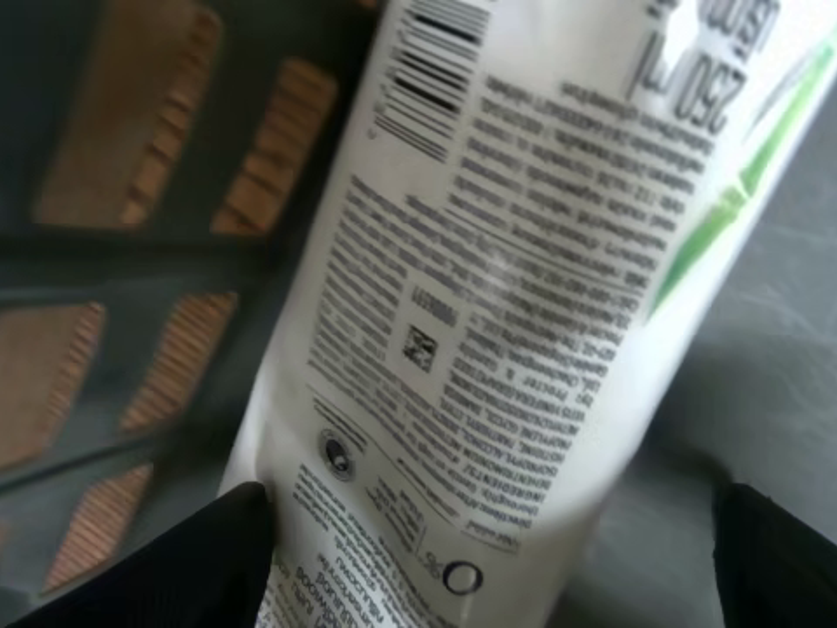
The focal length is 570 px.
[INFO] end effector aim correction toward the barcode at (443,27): Left 0 cm / up 7 cm
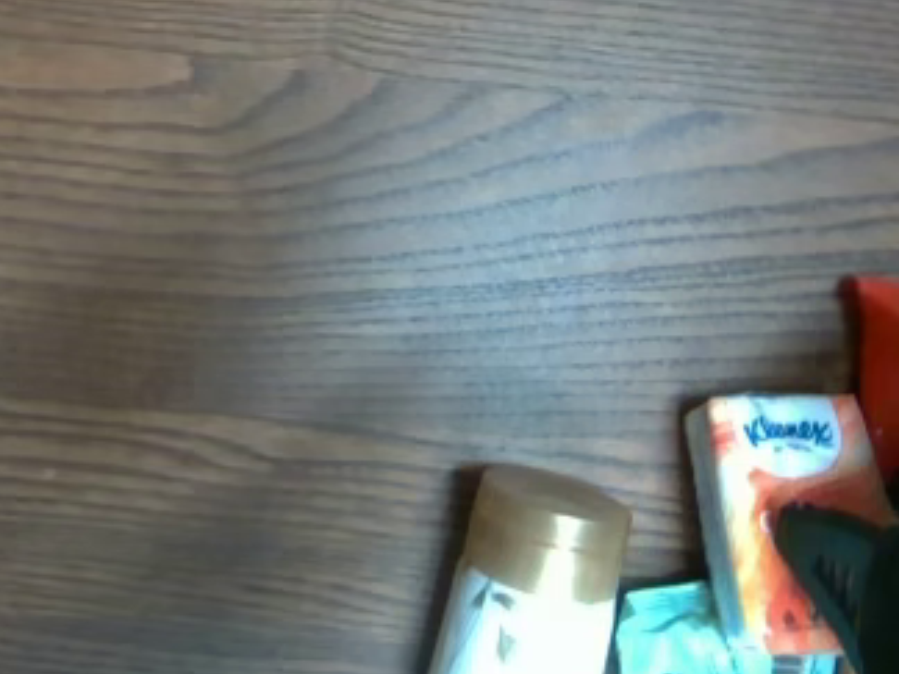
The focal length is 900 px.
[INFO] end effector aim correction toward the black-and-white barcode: Right 13 cm / down 17 cm
